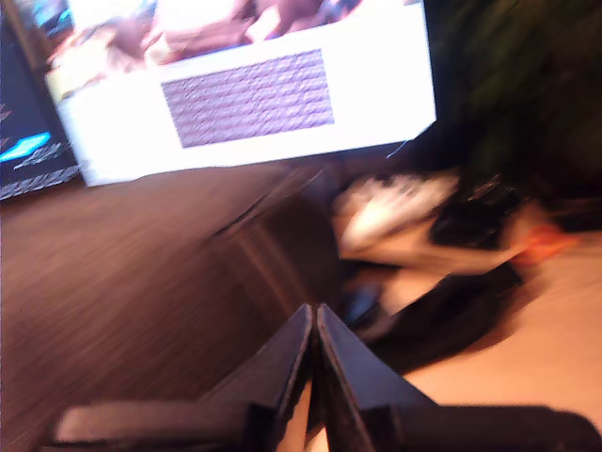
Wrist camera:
Q: Tell me the distance from the viewpoint to the spot at pixel (514, 334).
(1) 378 millimetres
(2) 543 millimetres
(3) 781 millimetres
A: 1
Q: between the spot at pixel (232, 413) and the spot at pixel (84, 173) which is further from camera
(1) the spot at pixel (84, 173)
(2) the spot at pixel (232, 413)
A: 1
Q: Checking: how far is the spot at pixel (514, 136) from my camera right now?
(1) 1040 millimetres
(2) 547 millimetres
(3) 3763 millimetres
(4) 1979 millimetres
A: 2
Q: What distance separates the spot at pixel (397, 108) from the camera?
(1) 269 millimetres
(2) 550 millimetres
A: 2
Q: Say the depth of the spot at pixel (402, 91).
(1) 540 millimetres
(2) 317 millimetres
A: 1
Q: how far apart the spot at pixel (84, 173) and the spot at pixel (329, 109)
(1) 1169 millimetres
(2) 704 millimetres
(3) 255 millimetres
(4) 424 millimetres
A: 4
